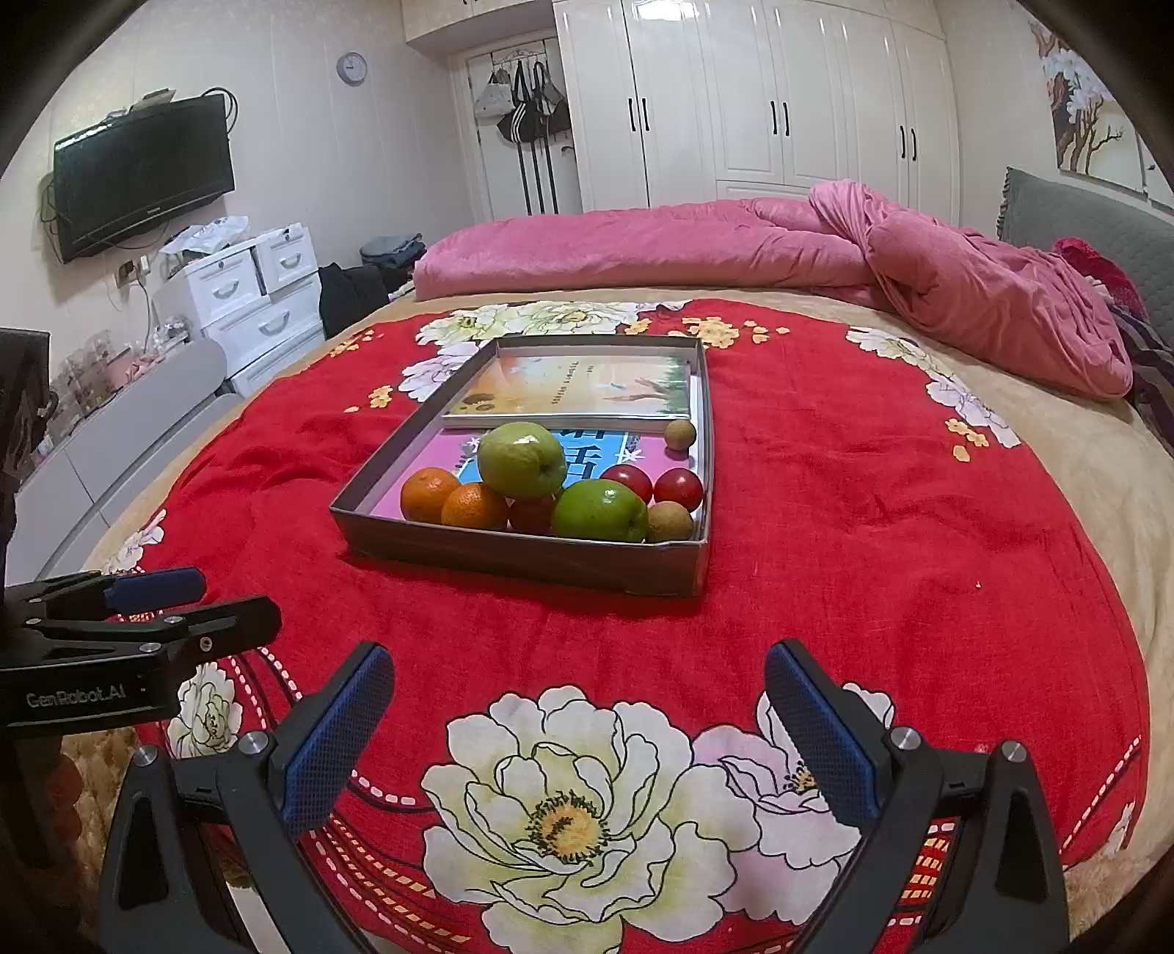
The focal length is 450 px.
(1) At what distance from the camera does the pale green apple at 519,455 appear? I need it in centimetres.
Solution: 22.0 centimetres
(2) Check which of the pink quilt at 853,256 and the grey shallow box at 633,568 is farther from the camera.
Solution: the pink quilt
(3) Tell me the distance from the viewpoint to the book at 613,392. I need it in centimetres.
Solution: 38.2 centimetres
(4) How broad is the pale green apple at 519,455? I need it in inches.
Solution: 1.8 inches
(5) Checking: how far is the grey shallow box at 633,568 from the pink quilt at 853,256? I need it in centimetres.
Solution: 79.1 centimetres
